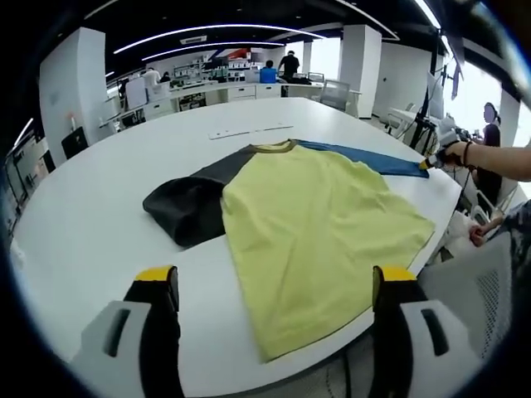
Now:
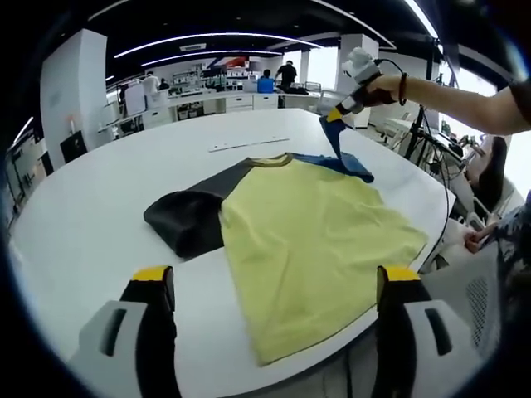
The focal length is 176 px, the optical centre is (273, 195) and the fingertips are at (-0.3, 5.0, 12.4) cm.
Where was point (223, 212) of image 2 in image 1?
[225, 198]
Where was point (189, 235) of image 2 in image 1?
[189, 222]
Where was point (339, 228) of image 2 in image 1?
[345, 214]
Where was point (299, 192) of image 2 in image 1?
[303, 178]
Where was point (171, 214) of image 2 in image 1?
[170, 201]
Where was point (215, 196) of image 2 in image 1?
[216, 182]
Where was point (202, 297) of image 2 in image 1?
[202, 287]
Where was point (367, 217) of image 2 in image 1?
[373, 203]
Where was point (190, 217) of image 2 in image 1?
[190, 203]
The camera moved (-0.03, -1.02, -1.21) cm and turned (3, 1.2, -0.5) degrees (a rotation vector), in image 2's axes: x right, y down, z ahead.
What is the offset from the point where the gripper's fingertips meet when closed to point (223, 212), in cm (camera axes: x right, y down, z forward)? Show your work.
Match in image 1: (225, 198)
Lens distortion: small
With the camera's turn undone = (225, 198) rotated by (-3, -1.2, 0.5) degrees = (221, 207)
Shift in y = 207 − 212 = -5 px, too small to triangulate
Depth by eye ≈ 30.0 cm
Right of the camera ≈ -8.7 cm
Down from the camera ≈ 3.0 cm
From the fingertips = (right, down, depth) − fingertips = (-8.7, 3.0, 30.0) − (-0.3, 5.0, 12.4) = (-8.4, -2.0, 17.6) cm
Would closing now pinch that exact spot? no
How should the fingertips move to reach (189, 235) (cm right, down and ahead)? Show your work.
Match in image 1: (189, 222)
Lens distortion: small
With the camera's turn undone = (189, 222) rotated by (-3, -1.2, 0.5) degrees = (183, 231)
Shift in x = 183 − 189 = -6 px, too small to triangulate
Depth by eye ≈ 24.3 cm
Right of the camera ≈ -12.9 cm
Down from the camera ≈ 6.2 cm
From the fingertips = (right, down, depth) − fingertips = (-12.9, 6.2, 24.3) − (-0.3, 5.0, 12.4) = (-12.6, 1.2, 11.9) cm
Would closing now pinch that exact spot? no
